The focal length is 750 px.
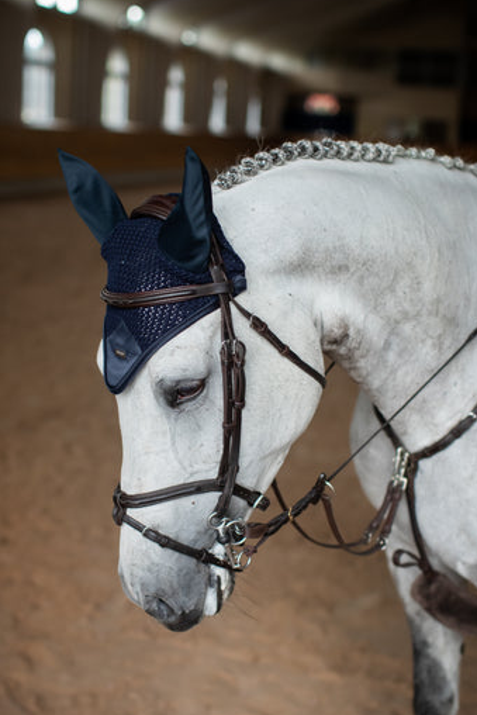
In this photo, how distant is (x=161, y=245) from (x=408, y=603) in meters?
1.32

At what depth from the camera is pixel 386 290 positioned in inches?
61.6

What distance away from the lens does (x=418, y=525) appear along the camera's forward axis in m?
1.80

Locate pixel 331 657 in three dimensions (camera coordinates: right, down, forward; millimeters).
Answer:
(428, 1385, 3433)

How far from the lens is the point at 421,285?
1.59 m

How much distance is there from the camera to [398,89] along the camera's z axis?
3058 cm

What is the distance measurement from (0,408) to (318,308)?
4961mm

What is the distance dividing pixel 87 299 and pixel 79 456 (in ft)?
11.7

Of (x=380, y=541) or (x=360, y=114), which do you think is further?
(x=360, y=114)

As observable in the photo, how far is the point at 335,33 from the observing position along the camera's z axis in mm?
30658

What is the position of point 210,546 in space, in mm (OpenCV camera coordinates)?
(-56, 375, 1478)

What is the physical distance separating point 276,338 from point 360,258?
0.84 feet

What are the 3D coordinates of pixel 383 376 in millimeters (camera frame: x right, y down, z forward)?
(317, 42, 1655)

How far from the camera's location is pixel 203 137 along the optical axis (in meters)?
20.6

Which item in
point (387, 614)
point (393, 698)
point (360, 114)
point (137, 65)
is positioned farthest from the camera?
point (360, 114)

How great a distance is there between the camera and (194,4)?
69.2ft

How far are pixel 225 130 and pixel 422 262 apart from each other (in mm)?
28354

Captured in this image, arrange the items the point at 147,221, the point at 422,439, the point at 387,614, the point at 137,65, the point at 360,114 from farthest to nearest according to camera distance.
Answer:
the point at 360,114, the point at 137,65, the point at 387,614, the point at 422,439, the point at 147,221

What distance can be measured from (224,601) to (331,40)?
3254 cm

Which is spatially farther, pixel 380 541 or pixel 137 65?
pixel 137 65

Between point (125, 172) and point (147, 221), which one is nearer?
point (147, 221)

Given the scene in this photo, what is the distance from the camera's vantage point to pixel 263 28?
998 inches

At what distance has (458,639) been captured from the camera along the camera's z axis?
2159 millimetres
